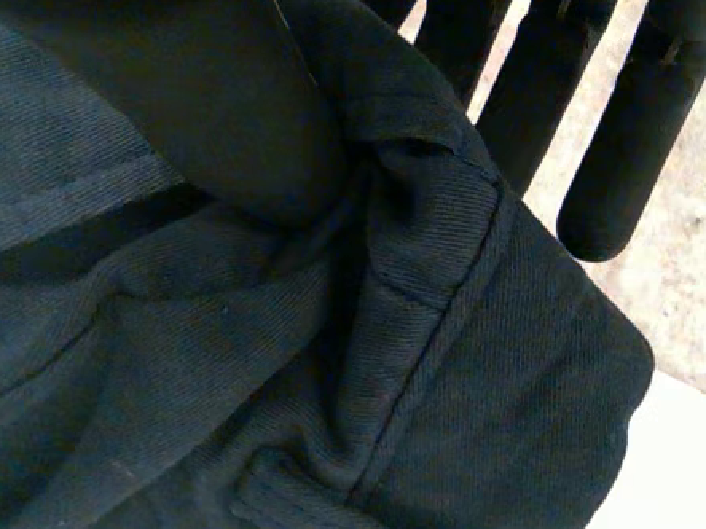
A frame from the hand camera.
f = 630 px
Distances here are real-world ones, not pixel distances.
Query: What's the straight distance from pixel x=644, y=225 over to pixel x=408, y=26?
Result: Approx. 34.7cm.
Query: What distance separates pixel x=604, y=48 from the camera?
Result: Approx. 60.3cm.
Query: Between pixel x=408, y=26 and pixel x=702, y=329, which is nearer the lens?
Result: Pixel x=702, y=329.
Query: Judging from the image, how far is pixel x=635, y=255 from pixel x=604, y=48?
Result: Approx. 21.0cm.
